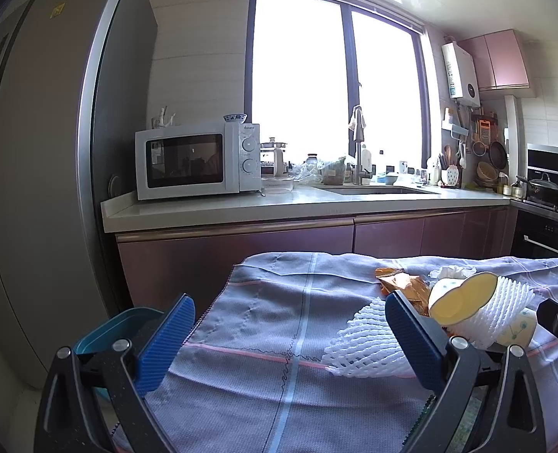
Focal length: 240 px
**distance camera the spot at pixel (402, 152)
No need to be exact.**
roughly 1.6 m

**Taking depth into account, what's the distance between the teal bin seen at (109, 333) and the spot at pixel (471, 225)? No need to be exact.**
roughly 1.5 m

